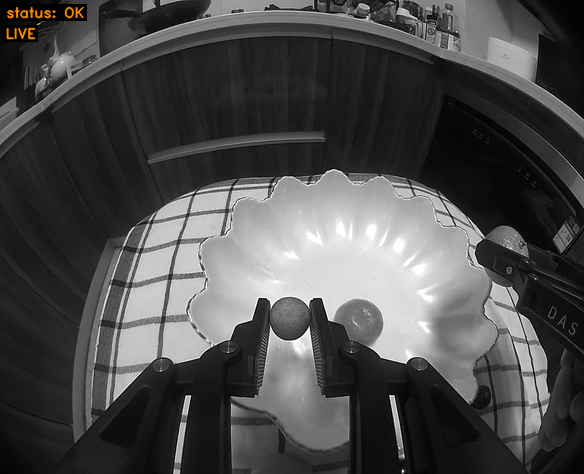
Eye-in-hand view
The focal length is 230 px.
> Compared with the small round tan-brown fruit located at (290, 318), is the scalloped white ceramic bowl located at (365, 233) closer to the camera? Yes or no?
no
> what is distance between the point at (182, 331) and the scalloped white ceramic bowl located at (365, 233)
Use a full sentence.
A string stretched from the point at (182, 331) to the scalloped white ceramic bowl located at (365, 233) would measure 23.9 centimetres.
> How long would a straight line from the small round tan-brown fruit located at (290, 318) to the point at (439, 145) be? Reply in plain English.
Straight-line distance, the small round tan-brown fruit located at (290, 318) to the point at (439, 145): 80.6 centimetres.
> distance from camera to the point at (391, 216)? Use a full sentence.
In camera coordinates, the point at (391, 216) has a depth of 25.7 centimetres.
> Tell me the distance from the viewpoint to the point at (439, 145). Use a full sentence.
Seen from the camera, the point at (439, 145) lies at a depth of 58.5 centimetres.
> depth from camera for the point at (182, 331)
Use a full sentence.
From the viewpoint of this photo, the point at (182, 331) is 19.9 centimetres away.
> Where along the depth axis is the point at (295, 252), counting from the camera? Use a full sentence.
From the viewpoint of this photo, the point at (295, 252) is 25.7 centimetres away.
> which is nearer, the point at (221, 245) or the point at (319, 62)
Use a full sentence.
In this photo, of the point at (221, 245) and the point at (319, 62), the one closer to the camera is the point at (221, 245).
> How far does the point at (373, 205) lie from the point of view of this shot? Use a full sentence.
The point at (373, 205) has a depth from the camera of 26.3 centimetres.
